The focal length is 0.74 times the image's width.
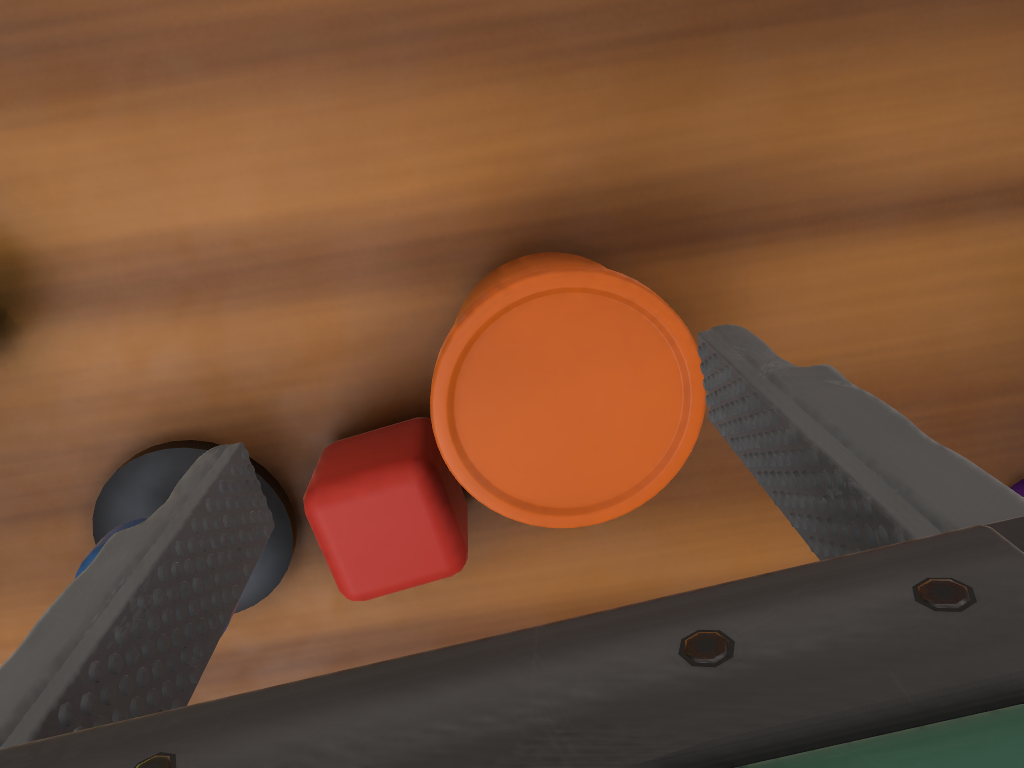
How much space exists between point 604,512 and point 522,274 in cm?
8.1

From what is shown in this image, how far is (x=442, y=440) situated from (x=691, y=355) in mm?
79

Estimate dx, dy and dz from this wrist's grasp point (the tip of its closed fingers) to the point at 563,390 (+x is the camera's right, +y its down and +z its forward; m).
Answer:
(0.023, -0.010, 0.045)

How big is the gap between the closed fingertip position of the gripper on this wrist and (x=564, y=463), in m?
0.06

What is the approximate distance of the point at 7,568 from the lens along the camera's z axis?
0.30 meters

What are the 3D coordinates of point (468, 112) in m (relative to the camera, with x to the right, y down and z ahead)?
(-0.015, -0.092, 0.257)

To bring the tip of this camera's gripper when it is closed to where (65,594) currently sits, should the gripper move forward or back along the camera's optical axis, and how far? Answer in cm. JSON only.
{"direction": "back", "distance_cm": 5.8}

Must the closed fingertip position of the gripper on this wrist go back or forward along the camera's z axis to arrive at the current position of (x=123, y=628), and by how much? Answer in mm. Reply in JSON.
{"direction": "back", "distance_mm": 67}

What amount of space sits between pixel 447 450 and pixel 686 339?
3.12 inches

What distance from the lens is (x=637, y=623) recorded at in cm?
7.1

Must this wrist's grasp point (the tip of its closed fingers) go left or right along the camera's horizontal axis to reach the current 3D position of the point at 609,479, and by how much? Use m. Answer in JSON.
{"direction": "right", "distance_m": 0.039}

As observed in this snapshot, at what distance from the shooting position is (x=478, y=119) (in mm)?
258

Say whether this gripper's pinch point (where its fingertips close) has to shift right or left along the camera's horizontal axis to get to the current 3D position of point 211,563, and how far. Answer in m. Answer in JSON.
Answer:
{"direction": "left", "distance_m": 0.052}

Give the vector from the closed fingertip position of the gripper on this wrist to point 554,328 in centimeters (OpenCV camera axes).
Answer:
(2.0, -2.8, 3.8)

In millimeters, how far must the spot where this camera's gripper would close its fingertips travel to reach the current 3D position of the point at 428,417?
111

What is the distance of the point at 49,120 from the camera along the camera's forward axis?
0.25 meters

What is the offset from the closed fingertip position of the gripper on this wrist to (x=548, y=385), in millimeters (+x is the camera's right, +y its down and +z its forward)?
(19, -11, 44)

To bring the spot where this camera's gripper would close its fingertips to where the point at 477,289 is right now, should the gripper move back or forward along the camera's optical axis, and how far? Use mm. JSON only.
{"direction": "forward", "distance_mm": 81}

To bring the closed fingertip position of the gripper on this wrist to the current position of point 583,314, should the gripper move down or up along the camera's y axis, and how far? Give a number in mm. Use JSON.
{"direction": "up", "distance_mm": 32}

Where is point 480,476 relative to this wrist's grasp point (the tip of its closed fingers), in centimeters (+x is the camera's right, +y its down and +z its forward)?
(-0.2, 1.7, 5.3)
